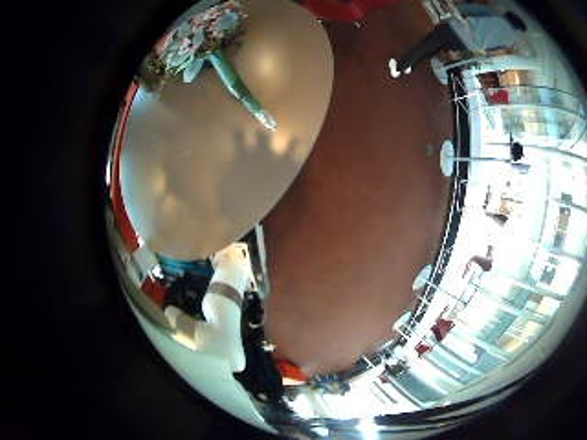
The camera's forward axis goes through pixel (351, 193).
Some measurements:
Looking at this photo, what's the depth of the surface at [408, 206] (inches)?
61.3 in.
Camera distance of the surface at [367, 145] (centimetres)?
110.8 cm.
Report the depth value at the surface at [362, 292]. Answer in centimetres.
142.1 cm.
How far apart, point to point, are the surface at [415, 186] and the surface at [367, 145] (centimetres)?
83.8 cm.
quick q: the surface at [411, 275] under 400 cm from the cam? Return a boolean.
True
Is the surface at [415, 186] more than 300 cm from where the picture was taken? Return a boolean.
False
